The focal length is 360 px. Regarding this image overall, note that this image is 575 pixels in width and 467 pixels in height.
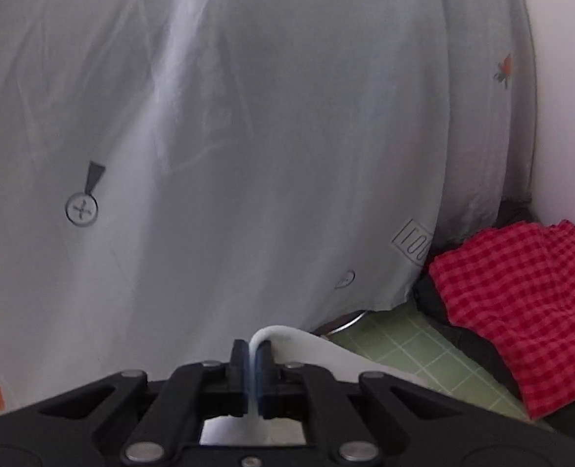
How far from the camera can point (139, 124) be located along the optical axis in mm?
234

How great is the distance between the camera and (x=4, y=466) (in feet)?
0.121

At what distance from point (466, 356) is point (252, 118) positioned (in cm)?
33.5

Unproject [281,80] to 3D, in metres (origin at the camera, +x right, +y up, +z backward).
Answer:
(-0.003, 0.115, -0.255)

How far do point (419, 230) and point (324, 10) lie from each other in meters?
0.239

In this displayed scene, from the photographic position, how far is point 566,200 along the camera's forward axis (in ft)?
1.290

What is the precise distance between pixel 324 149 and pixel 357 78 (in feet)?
0.217

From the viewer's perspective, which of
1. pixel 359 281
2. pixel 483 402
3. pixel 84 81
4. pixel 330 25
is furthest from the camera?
pixel 359 281

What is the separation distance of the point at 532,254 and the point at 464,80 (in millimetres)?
190

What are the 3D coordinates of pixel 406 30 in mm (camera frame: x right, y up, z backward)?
(107, 179, -274)

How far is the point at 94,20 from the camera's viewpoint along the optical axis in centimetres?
20.2

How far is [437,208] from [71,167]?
1.132 ft

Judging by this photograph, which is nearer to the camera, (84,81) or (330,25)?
(84,81)

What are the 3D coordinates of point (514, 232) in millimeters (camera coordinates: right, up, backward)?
(245, 5, -337)

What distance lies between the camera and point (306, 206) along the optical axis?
0.296 meters

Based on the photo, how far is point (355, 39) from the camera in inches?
10.43

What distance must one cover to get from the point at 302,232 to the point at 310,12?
0.182 m

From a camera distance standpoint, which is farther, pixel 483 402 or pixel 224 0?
pixel 483 402

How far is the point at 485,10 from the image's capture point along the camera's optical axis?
29.8 cm

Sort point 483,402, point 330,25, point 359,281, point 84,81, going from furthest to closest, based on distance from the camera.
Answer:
point 359,281 → point 483,402 → point 330,25 → point 84,81

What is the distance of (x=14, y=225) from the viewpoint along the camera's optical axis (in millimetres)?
224

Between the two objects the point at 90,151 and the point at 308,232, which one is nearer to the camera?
the point at 90,151

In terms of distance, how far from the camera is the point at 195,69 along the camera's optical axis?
0.232 meters
